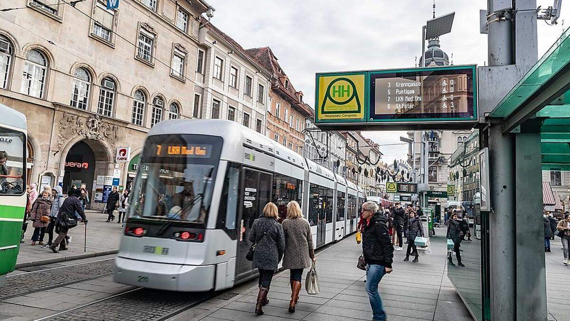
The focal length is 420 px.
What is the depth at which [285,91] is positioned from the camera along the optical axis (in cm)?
4191

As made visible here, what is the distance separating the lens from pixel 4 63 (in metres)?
18.2

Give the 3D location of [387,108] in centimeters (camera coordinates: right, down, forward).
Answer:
(174, -88, 707)

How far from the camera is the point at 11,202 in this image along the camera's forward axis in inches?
247

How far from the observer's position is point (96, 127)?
883 inches

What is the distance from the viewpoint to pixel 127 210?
297 inches

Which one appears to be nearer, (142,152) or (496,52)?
(496,52)

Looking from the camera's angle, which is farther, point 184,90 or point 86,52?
point 184,90

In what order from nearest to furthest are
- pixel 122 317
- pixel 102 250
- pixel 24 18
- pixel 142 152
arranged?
1. pixel 122 317
2. pixel 142 152
3. pixel 102 250
4. pixel 24 18

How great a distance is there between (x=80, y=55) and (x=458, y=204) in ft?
66.6

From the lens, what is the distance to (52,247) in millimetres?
10891

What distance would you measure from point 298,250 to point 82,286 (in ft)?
13.5

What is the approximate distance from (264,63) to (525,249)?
38.0 m

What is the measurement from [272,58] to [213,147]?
37046 mm

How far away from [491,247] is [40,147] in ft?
66.1

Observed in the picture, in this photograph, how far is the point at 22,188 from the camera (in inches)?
260

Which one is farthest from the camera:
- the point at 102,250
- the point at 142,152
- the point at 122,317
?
the point at 102,250

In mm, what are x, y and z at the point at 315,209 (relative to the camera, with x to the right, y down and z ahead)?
(1000, 1606, 13836)

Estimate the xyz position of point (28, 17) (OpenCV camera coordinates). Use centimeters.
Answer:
(-1164, -648, 1892)

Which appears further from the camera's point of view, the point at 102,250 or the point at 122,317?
the point at 102,250

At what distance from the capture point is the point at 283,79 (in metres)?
44.1

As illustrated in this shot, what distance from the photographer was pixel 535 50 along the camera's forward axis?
5.86 m

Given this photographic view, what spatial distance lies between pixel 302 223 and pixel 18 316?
4.22 m
